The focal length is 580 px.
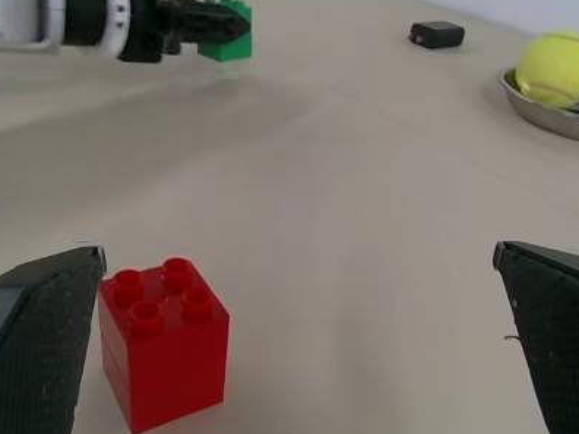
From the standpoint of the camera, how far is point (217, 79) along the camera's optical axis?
0.46 m

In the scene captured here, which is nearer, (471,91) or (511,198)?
(511,198)

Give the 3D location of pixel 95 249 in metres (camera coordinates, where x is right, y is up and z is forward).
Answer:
(-0.032, -0.005, 0.096)

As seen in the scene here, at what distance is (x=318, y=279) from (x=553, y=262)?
172 mm

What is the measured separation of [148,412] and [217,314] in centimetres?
3.8

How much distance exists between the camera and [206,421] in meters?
0.19

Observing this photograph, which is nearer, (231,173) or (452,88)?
(231,173)

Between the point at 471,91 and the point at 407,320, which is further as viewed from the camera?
the point at 471,91

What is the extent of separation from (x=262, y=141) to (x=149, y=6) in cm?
11.3

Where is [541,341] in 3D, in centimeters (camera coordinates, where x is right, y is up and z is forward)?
(3.8, -1.9, 8.9)

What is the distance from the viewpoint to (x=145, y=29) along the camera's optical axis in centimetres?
37.3

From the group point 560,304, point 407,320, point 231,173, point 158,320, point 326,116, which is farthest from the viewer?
point 326,116

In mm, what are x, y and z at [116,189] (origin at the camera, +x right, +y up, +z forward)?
(-91, 15, 300)

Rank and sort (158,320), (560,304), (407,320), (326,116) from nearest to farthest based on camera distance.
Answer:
(560,304) < (158,320) < (407,320) < (326,116)

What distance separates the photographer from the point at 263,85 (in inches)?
18.09

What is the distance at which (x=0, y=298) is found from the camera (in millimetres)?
73

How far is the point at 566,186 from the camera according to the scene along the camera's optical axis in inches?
14.60

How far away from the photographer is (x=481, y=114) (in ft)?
1.54

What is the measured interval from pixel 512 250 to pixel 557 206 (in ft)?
0.90

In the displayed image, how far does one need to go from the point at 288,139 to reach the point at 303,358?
19.4 centimetres

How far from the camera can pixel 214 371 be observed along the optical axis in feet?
0.60

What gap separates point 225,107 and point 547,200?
221 millimetres

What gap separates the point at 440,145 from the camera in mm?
405
